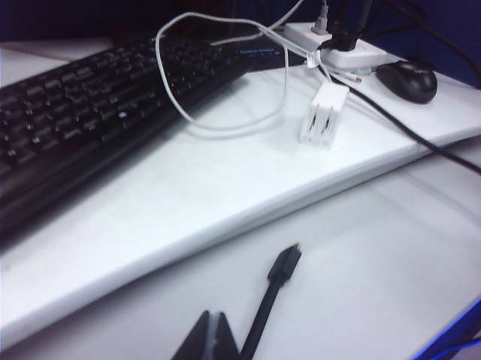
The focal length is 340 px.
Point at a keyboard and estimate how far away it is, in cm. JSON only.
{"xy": [76, 118], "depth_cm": 27.4}
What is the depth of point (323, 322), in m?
0.24
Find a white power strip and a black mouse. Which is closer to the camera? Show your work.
White power strip: at (366, 56), depth ≈ 51.2 cm
Black mouse: at (409, 80), depth ≈ 44.1 cm
Compare the depths: 44.1 < 51.2
Answer: black mouse
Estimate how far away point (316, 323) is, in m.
0.24
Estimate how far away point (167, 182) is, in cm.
26.7
